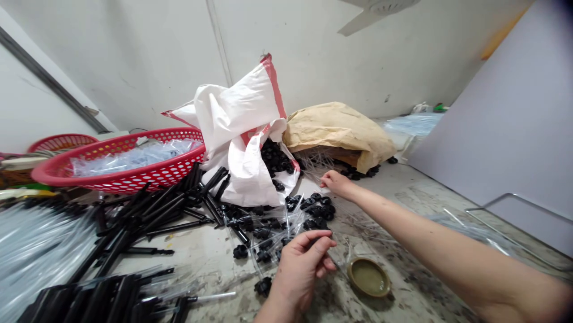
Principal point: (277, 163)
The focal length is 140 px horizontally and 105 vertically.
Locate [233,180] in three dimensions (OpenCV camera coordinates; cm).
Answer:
(-9.6, 4.9, 30.8)

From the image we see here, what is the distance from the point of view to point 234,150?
37.3 centimetres

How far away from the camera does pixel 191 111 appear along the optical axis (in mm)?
427

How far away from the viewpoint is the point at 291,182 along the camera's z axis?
43.3cm

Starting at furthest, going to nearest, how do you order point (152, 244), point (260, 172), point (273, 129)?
point (273, 129), point (152, 244), point (260, 172)

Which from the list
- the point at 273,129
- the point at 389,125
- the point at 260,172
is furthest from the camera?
the point at 389,125

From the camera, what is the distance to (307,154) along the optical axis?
1.799ft

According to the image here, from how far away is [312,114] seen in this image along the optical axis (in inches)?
22.88

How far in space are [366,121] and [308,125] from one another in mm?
282

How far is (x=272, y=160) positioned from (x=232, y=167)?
191 millimetres

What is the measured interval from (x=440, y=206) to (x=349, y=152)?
12.81 inches

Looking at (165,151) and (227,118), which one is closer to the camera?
(227,118)

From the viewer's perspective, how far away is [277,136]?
1.662 feet

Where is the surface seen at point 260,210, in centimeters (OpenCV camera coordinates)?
(-4.1, 14.2, 32.5)

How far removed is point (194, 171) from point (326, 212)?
1.316 feet

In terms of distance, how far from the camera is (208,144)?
0.42 metres

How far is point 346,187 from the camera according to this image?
0.31 m

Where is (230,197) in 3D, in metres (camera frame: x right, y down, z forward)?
(-0.120, 0.113, 0.356)

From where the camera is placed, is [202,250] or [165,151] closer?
[202,250]

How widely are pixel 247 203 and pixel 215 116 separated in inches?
12.39

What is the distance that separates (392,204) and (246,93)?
452 mm

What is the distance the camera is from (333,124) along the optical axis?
21.07 inches

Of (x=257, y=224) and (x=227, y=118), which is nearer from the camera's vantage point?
(x=257, y=224)
